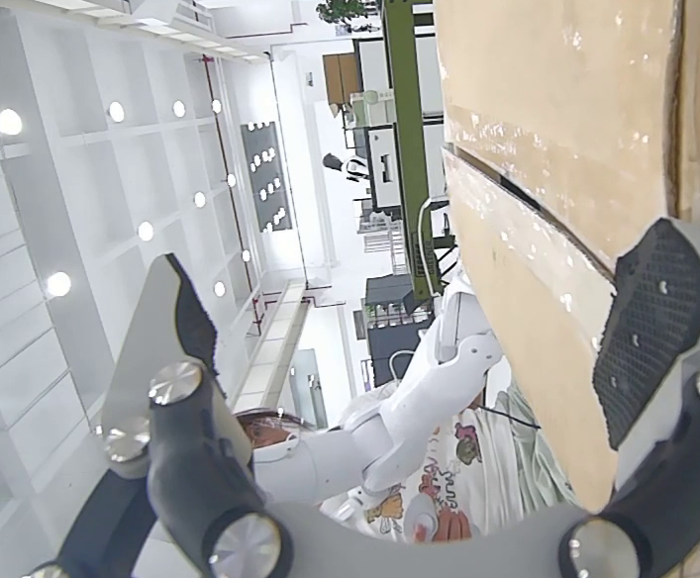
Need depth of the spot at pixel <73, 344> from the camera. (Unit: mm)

I'd estimate 5331 millimeters.

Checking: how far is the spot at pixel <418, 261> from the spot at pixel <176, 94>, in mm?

approx 6691 millimeters

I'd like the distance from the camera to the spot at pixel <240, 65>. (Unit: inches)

Maybe 280.9 inches.

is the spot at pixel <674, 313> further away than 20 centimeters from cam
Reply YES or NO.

NO

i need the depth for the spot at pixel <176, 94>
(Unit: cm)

The spot at pixel <176, 94> sits about 671.0 centimeters away.

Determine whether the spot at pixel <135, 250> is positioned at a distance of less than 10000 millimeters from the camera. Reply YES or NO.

YES

